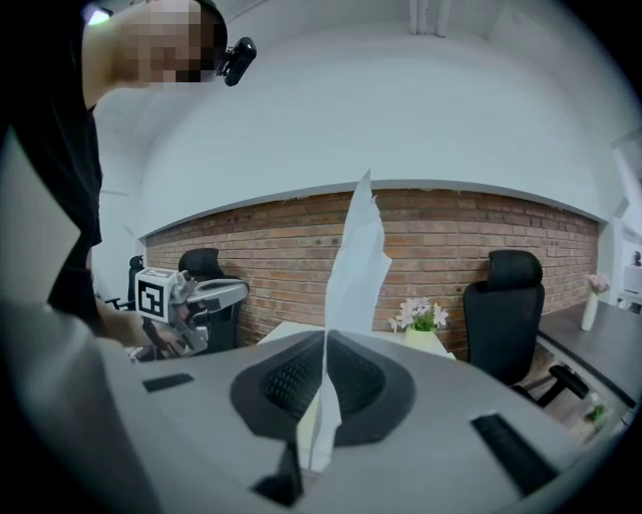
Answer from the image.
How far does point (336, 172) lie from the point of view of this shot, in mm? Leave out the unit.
566
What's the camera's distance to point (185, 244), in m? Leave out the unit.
1.109
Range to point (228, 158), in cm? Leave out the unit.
71.9
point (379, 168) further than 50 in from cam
No.
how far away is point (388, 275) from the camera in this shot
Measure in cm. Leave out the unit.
66.9
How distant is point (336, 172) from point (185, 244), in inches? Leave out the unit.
58.4
